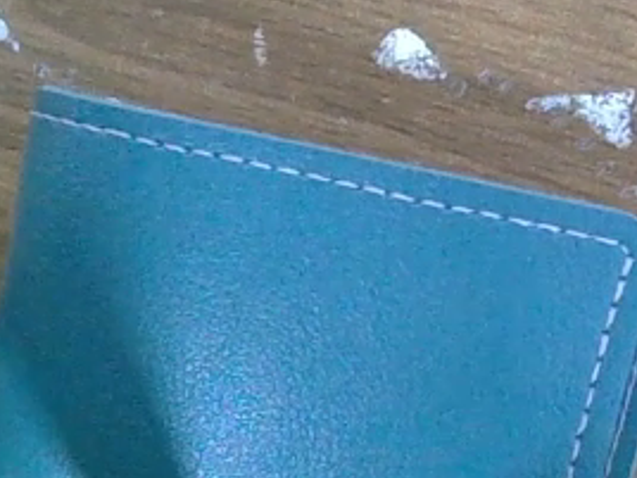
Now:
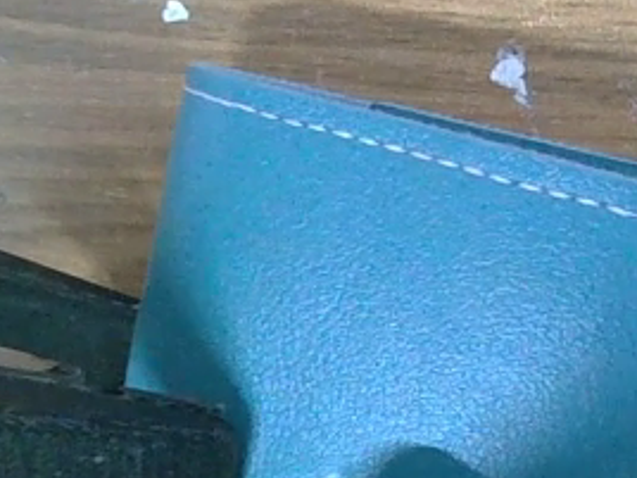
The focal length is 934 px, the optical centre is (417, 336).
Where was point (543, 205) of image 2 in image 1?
moved
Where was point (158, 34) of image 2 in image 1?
hidden
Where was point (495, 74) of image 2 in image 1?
hidden
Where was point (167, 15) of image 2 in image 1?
hidden
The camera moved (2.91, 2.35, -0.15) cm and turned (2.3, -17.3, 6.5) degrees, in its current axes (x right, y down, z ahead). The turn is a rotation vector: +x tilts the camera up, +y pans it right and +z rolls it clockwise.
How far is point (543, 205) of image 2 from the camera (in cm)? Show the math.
Same point in image 1: it moved, so can't triangulate
Estimated depth ≈ 9.2 cm
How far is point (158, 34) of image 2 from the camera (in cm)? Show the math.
Same point in image 1: hidden, so can't triangulate
Estimated depth ≈ 13.0 cm
